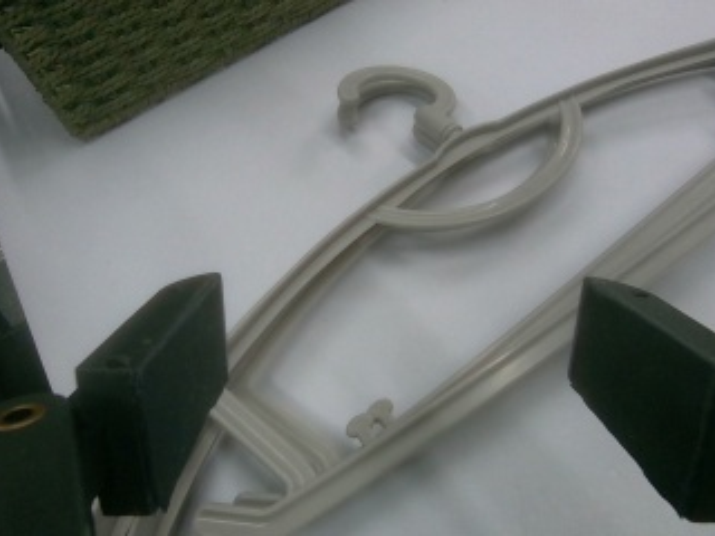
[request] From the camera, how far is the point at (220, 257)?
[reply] About 24.4 centimetres.
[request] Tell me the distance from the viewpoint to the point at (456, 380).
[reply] About 17.5 centimetres.
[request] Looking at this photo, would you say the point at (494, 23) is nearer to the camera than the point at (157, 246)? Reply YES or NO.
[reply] NO.
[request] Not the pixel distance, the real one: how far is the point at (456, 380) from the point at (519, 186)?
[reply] About 10.0 centimetres.
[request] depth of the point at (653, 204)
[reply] About 22.6 centimetres.
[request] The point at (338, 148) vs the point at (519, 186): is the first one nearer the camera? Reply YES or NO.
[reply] NO.
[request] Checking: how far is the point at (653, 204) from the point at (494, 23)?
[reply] About 17.8 centimetres.
